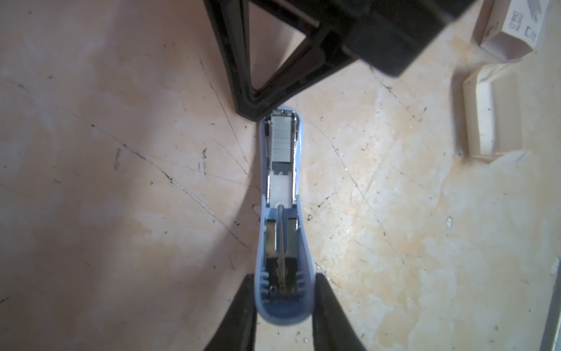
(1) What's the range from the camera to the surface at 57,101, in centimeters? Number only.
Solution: 11.7
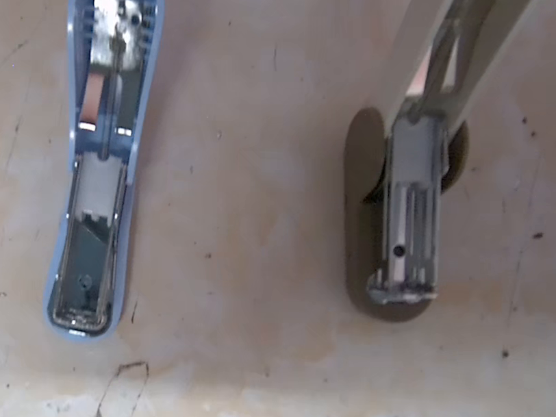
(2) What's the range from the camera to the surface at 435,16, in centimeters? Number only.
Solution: 13.6
